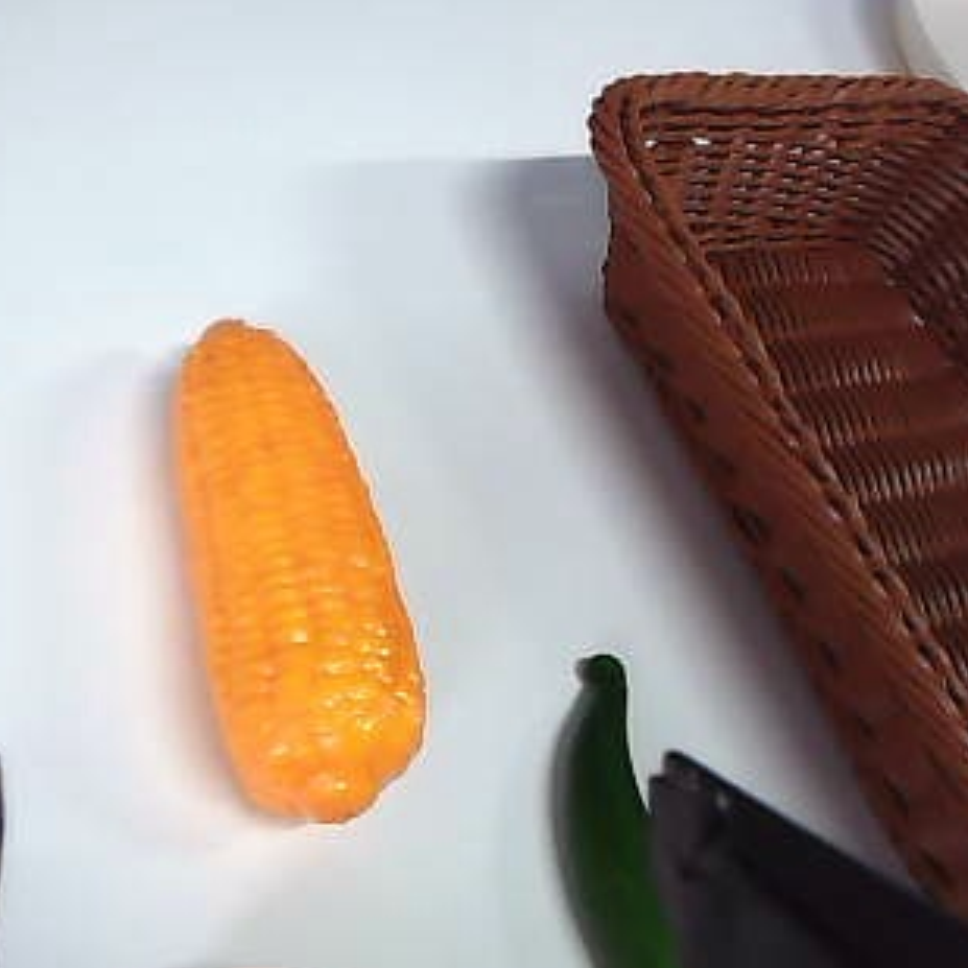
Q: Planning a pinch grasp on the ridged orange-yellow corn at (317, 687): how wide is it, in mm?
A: 46 millimeters.
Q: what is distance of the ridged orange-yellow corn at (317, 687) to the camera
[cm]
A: 30.4 centimeters.
